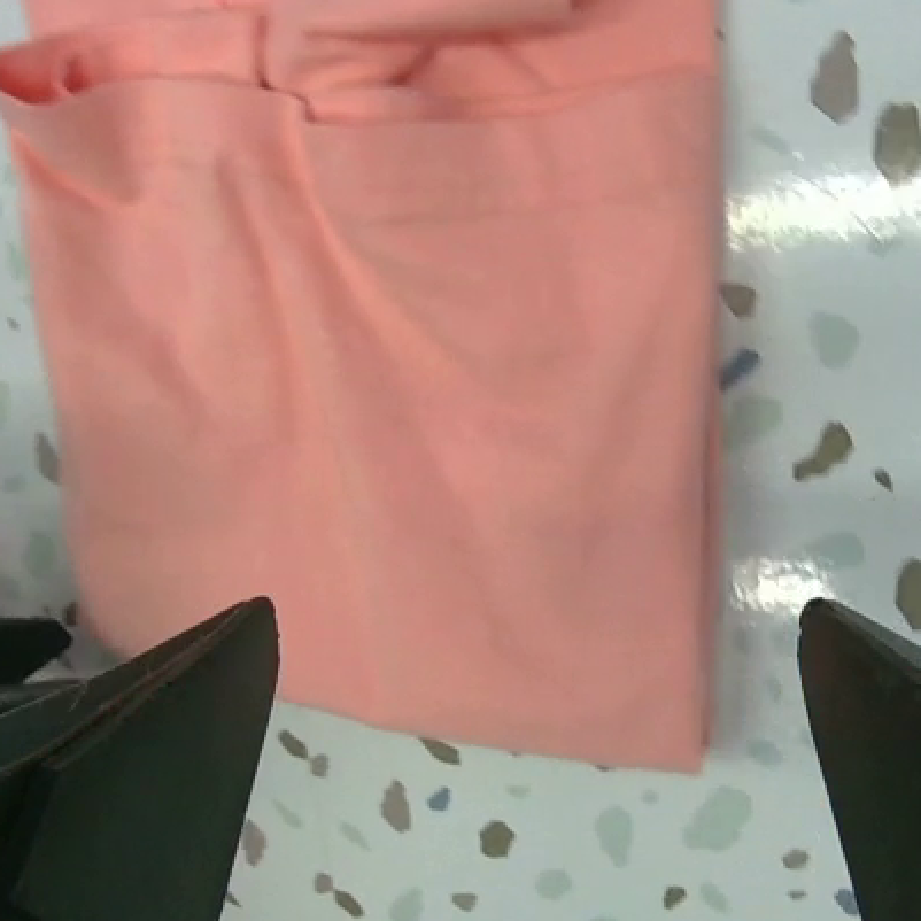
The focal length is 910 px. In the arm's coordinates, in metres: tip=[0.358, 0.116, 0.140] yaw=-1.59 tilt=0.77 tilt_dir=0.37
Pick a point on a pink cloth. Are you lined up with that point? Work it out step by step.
Pink cloth: at (375, 207)
Spot straight below the gripper: (679, 513)
Gap right in the picture: about -0.094 m
Gap up in the picture: about 0.088 m
Picture right, in the arm's axes = (cos(yaw), sin(yaw)) = (cos(-1.59), sin(-1.59)) = (-0.019, -1.000)
Picture up, in the arm's axes = (-sin(yaw), cos(yaw)) = (1.000, -0.019)
Move = gap right * picture right + gap up * picture up = -0.094 * (-0.019, -1.000) + 0.088 * (1.000, -0.019) = (0.090, 0.092) m
Target = tip + move = (0.358, 0.116) + (0.090, 0.092) = (0.448, 0.208) m
Length of the move = sqrt(0.090^2 + 0.092^2) = 0.129 m
Lined up (within 0.02 m)? 0.129 >= 0.02, so no
